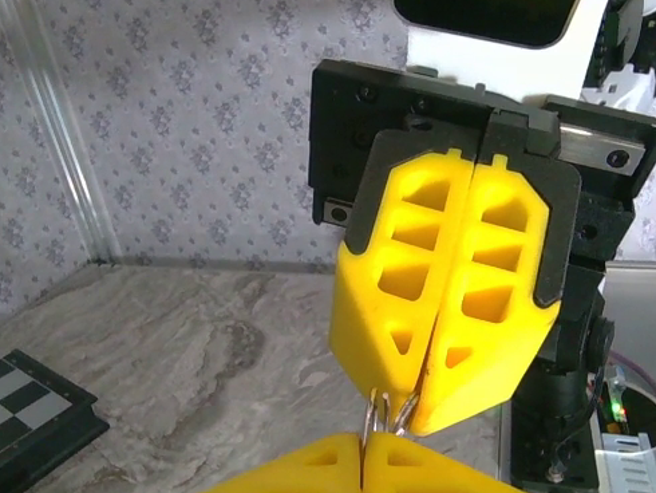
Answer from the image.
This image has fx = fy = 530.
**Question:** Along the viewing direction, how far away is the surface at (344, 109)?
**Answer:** About 15.4 cm

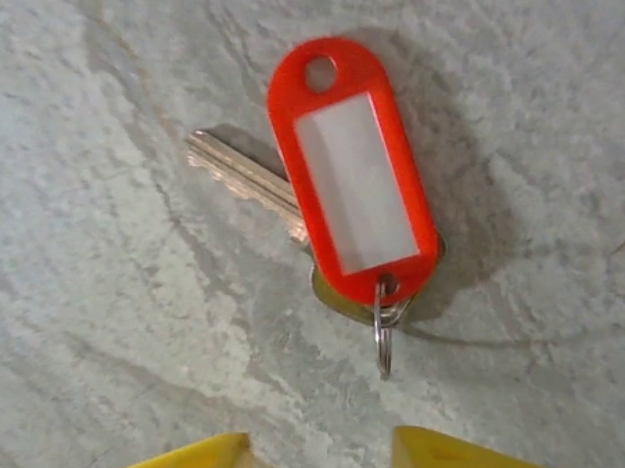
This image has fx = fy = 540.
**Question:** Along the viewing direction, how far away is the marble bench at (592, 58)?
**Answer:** About 8.6 cm

